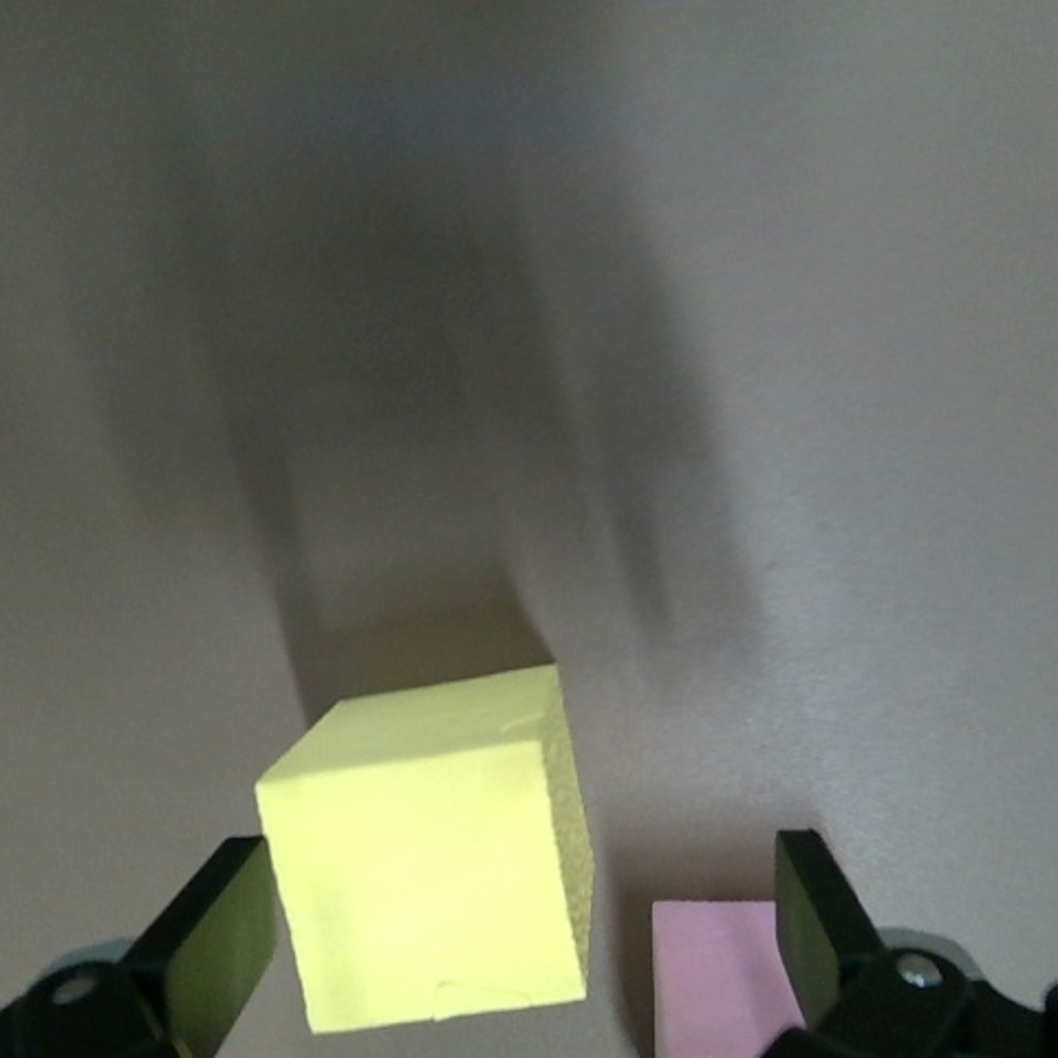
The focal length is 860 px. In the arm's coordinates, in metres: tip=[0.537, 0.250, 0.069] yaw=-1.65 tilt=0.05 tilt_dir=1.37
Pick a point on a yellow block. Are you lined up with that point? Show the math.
Yellow block: pixel (424, 816)
Going straight down, the gripper lands at: (533, 814)
Offset right in the image ≈ -0.023 m
Offset up in the image ≈ -0.001 m
Image right, in the arm's axes = (cos(yaw), sin(yaw)) = (cos(-1.65), sin(-1.65)) = (-0.079, -0.997)
Image up, in the arm's axes = (-sin(yaw), cos(yaw)) = (0.997, -0.079)
Move = offset right × image right + offset up × image up = -0.023 × (-0.079, -0.997) + (-0.001) × (0.997, -0.079) = (0.001, 0.023) m
Target = tip + move = (0.537, 0.250) + (0.001, 0.023) = (0.538, 0.273) m
Length of the move = √(0.001² + 0.023²) = 0.023 m
Lined up (within 0.02 m)? 0.023 ≥ 0.02, so no
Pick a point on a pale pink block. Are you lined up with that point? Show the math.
Pale pink block: pixel (726, 1001)
Going straight down, the gripper lands at: (533, 814)
Offset right in the image ≈ 0.042 m
Offset up in the image ≈ -0.054 m
Image right, in the arm's axes = (cos(yaw), sin(yaw)) = (cos(-1.65), sin(-1.65)) = (-0.079, -0.997)
Image up, in the arm's axes = (-sin(yaw), cos(yaw)) = (0.997, -0.079)
Move = offset right × image right + offset up × image up = 0.042 × (-0.079, -0.997) + (-0.054) × (0.997, -0.079) = (-0.057, -0.038) m
Target = tip + move = (0.537, 0.250) + (-0.057, -0.038) = (0.480, 0.212) m
Length of the move = √((-0.057)² + (-0.038)²) = 0.069 m
Lined up (within 0.02 m)? 0.069 ≥ 0.02, so no
